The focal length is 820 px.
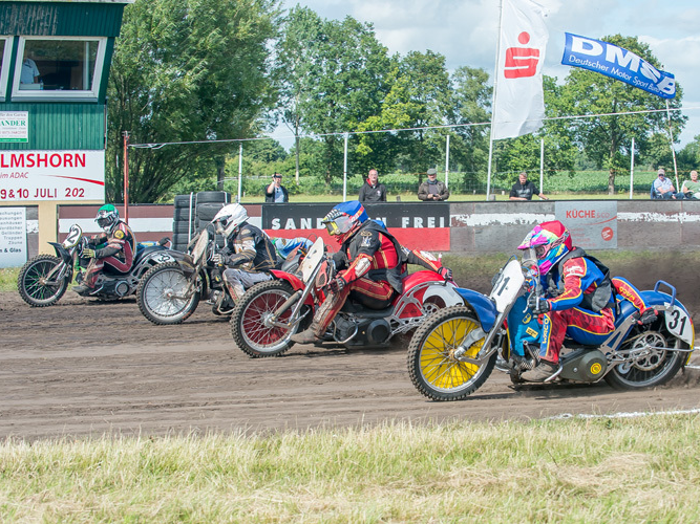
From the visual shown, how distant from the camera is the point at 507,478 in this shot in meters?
4.55

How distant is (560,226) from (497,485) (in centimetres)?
288

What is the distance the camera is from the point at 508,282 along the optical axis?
658cm

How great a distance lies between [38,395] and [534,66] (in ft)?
47.1

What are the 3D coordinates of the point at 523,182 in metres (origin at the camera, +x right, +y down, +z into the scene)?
(4.06, -1.86, 19.22)

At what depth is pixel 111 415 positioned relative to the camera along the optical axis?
6.40m

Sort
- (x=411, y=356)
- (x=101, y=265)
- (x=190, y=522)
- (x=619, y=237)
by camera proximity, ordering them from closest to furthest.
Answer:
(x=190, y=522)
(x=411, y=356)
(x=101, y=265)
(x=619, y=237)

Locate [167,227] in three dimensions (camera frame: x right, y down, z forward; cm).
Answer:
(-373, -70, 1687)

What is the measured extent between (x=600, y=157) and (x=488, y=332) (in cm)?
4851

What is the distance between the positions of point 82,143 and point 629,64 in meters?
13.8

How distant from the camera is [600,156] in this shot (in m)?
52.3

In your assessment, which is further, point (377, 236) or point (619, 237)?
point (619, 237)

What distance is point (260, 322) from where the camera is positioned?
8.74m

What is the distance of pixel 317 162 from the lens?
4685 centimetres

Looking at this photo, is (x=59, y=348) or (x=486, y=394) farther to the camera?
(x=59, y=348)

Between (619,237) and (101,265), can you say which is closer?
(101,265)

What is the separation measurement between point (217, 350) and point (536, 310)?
414cm

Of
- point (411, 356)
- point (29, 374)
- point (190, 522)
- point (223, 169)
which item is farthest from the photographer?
point (223, 169)

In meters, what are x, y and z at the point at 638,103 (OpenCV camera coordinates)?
(19.99, -11.01, 56.64)

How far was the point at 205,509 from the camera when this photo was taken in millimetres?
4096

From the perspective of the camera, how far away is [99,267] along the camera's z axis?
12604 mm

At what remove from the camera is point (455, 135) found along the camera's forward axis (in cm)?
5220

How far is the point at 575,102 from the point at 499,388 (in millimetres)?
59102
